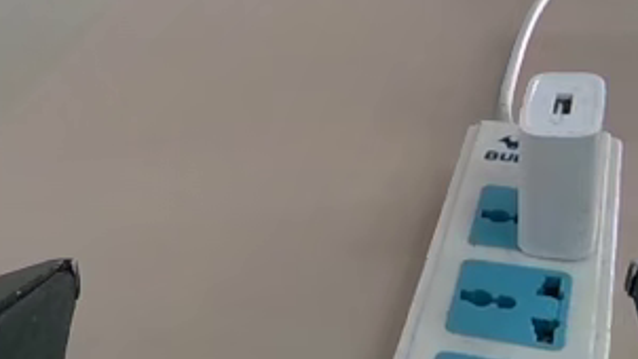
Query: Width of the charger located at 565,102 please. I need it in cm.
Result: 2.1
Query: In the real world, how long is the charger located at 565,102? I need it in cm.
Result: 6.0
